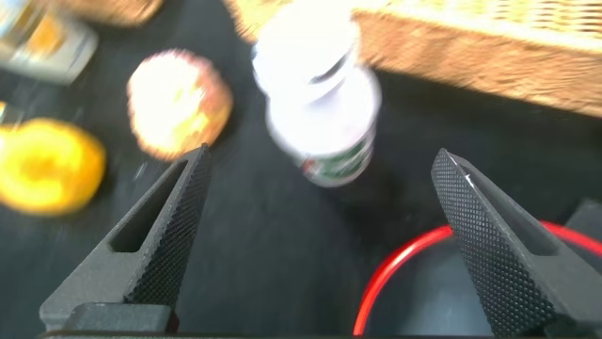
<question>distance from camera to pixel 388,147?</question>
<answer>22.9 cm</answer>
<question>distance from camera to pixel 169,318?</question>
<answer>6.4 cm</answer>
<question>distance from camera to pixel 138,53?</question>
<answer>29.3 cm</answer>
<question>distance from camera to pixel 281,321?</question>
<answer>21.6 cm</answer>
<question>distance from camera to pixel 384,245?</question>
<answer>21.4 cm</answer>
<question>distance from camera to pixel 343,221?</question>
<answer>22.3 cm</answer>
